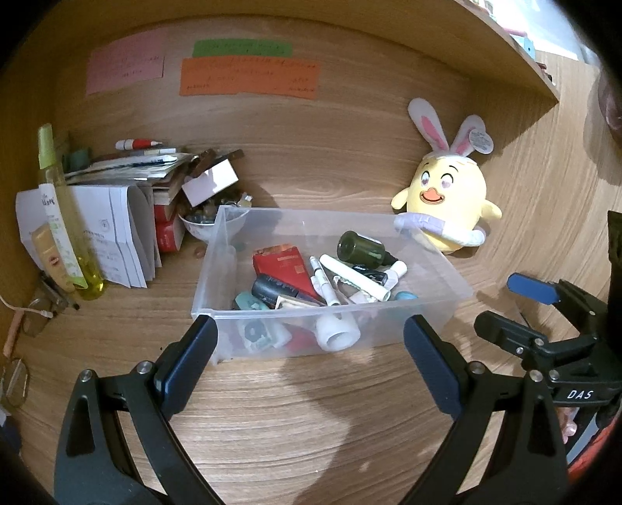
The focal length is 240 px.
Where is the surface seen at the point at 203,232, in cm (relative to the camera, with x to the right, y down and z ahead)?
(-14.0, -2.5, 29.2)

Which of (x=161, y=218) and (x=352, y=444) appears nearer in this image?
(x=352, y=444)

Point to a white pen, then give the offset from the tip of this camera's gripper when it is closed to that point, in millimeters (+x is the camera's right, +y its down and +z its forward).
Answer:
(322,280), offset (13, -3, 134)

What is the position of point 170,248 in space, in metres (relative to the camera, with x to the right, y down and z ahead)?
(-0.188, -0.004, 0.283)

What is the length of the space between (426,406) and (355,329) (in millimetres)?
110

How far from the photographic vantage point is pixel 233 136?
1.046 feet

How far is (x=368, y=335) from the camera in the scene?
0.206m

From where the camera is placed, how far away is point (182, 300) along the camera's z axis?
242 mm

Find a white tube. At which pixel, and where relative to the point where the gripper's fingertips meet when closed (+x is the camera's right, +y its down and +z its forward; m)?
(356, 278), offset (0.053, -0.004, 0.141)

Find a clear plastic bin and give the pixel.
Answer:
[218,248]

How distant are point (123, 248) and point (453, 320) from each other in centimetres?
41.1

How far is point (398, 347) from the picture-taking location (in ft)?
0.755

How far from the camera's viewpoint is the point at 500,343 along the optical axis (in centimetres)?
10.3

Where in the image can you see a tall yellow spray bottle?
(64, 217)

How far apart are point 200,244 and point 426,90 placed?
47.3cm

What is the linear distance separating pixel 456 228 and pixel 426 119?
202 mm

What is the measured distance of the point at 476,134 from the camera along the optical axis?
1.056ft

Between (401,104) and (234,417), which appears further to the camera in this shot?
(401,104)

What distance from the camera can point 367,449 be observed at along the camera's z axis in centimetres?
14.0

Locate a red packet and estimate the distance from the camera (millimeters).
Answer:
(285, 264), 276 millimeters

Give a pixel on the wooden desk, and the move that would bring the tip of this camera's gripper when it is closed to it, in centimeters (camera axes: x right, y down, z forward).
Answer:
(295, 427), offset (-1.2, 10.7, 2.3)

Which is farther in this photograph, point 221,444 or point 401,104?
point 401,104

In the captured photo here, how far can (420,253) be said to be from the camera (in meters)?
0.293
